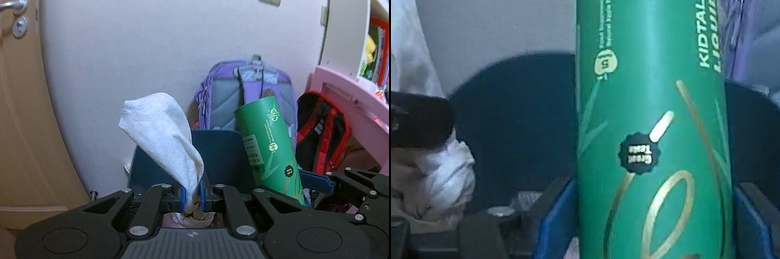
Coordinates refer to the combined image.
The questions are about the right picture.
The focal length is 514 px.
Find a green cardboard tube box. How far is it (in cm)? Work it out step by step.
Position in the image: (651, 126)
Edges: (577, 131), (727, 124)
Span in pixels = √((727 − 577)² + (131 − 124)²) = 150 px
Real span ≈ 4.1 cm
Distance = focal length × real span ÷ span in pixels = 514 × 4.1 ÷ 150 = 14.0 cm
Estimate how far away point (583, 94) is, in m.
0.14
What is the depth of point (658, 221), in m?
0.12
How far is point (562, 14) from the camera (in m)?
0.68
